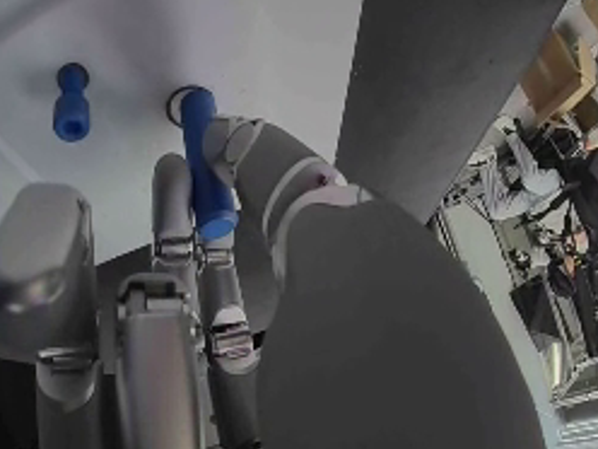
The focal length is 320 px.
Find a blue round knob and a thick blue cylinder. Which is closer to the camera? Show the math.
Blue round knob: at (73, 114), depth ~ 9.2 cm
Thick blue cylinder: at (194, 119), depth ~ 12.4 cm
Compare the depths: 9.2 < 12.4
Closer: blue round knob
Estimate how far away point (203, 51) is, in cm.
11.5
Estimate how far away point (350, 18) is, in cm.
13.0
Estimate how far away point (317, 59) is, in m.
0.144
